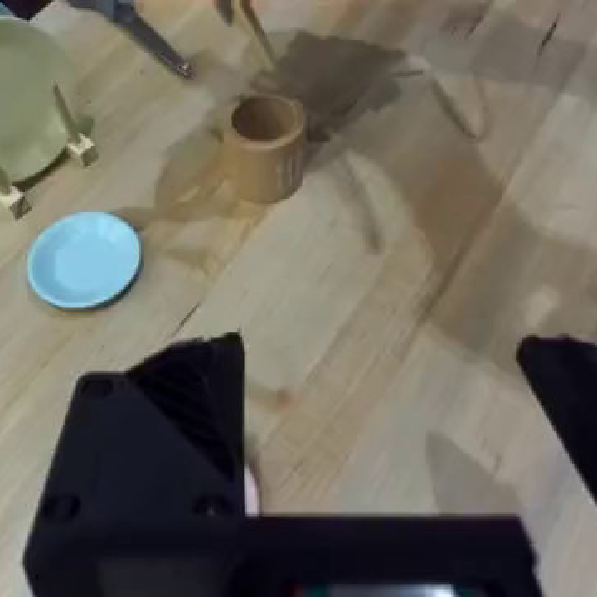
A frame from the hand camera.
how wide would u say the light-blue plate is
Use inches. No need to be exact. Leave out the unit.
3

